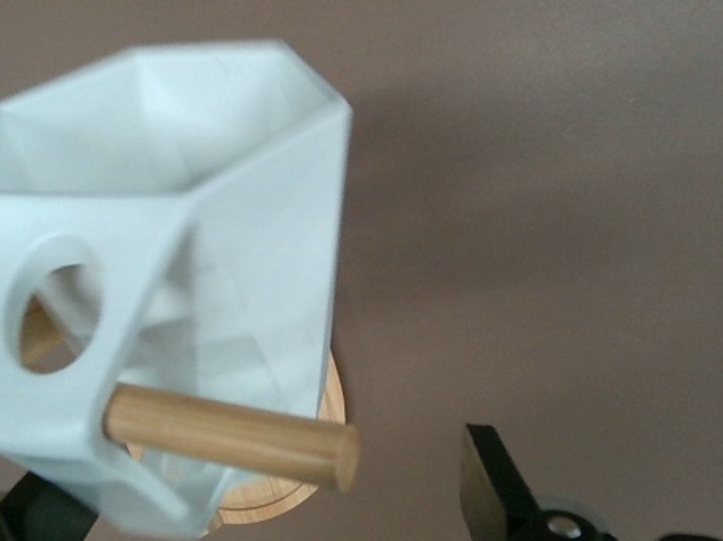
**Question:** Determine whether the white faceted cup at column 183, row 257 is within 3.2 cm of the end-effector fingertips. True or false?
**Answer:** False.

